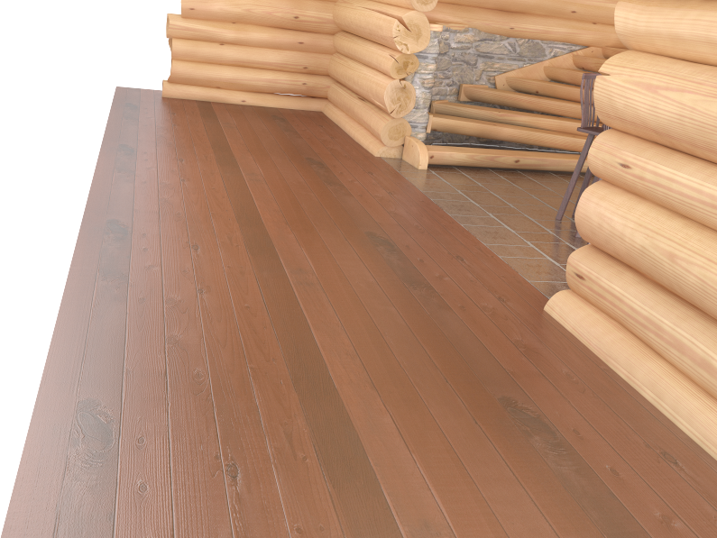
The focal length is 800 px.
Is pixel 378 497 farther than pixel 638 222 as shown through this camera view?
No

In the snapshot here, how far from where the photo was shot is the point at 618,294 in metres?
4.51

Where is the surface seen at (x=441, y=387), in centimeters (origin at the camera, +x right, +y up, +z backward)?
(41, -58, -392)

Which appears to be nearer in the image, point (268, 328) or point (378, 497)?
point (378, 497)

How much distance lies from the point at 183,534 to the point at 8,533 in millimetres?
555

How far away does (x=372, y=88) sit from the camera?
9460mm

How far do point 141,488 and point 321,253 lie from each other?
117 inches

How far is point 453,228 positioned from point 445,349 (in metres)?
2.51

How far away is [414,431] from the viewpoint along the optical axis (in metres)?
3.49

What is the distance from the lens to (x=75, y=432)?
3.15 metres

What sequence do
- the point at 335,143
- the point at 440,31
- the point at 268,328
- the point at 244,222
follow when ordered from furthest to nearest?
the point at 335,143
the point at 440,31
the point at 244,222
the point at 268,328

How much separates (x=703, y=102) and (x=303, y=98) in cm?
863

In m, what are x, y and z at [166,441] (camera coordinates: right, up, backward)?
(-0.77, -0.69, -3.17)

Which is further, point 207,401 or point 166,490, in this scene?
point 207,401

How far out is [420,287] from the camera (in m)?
5.24

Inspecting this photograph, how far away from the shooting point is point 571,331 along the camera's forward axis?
15.8 feet

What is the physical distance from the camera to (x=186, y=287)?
15.5 feet

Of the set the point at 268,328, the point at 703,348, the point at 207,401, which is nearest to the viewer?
the point at 207,401

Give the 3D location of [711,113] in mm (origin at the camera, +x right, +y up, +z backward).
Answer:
(1658, 729, -3802)

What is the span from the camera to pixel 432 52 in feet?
29.5

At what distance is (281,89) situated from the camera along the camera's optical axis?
11761 mm

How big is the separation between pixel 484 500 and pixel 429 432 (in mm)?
503

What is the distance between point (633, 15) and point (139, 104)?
24.7ft
